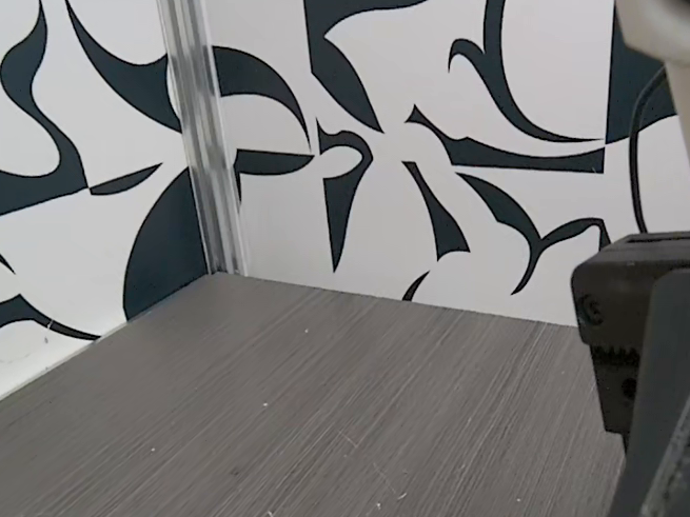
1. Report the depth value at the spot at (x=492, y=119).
About 0.73 m
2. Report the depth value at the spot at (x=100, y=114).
About 0.80 m
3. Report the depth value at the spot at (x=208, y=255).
About 0.95 m
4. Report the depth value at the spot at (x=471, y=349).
About 0.66 m
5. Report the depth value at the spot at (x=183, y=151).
About 0.90 m
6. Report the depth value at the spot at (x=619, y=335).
About 0.16 m
